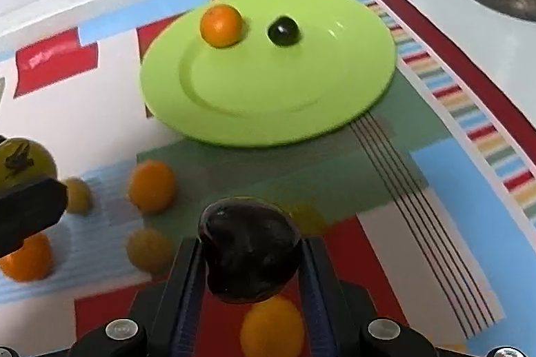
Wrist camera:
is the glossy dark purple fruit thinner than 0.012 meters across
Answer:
no
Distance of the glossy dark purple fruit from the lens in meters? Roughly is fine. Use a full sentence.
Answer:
The estimated depth of the glossy dark purple fruit from the camera is 0.10 meters.
